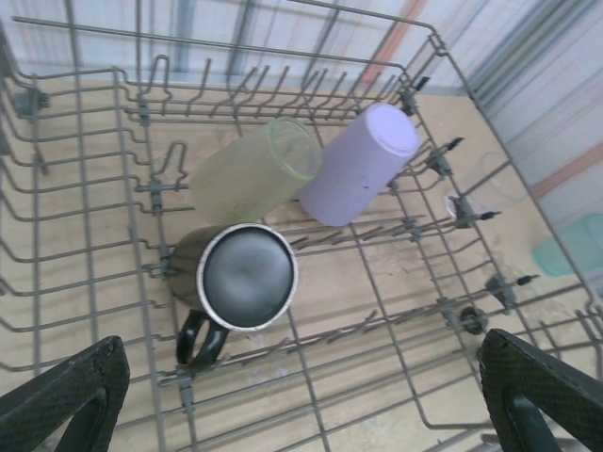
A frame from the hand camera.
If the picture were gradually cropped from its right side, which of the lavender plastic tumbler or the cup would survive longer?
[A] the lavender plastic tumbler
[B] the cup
[B]
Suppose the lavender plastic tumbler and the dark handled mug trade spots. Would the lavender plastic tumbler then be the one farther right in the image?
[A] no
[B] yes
[A]
